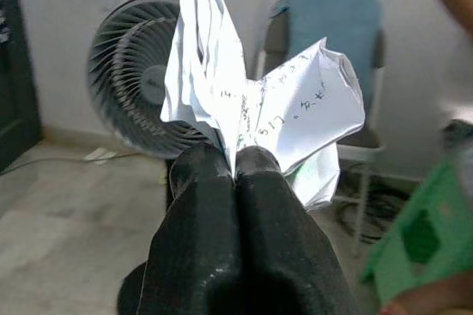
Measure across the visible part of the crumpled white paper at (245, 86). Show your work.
Actual size ~ 6.2 cm
Opposite edges: (171, 46), (339, 138)
Size in pixels = sqrt((339 - 171)**2 + (138 - 46)**2) = 192 px
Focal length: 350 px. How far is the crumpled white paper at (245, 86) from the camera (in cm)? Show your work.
Depth = focal length * actual size / size in pixels = 350 * 6.2 / 192 = 11.3 cm
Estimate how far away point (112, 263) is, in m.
0.992
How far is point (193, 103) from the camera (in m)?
0.097
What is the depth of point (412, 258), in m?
0.883
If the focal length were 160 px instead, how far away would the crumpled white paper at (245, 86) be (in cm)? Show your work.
Depth = focal length * actual size / size in pixels = 160 * 6.2 / 192 = 5.2 cm
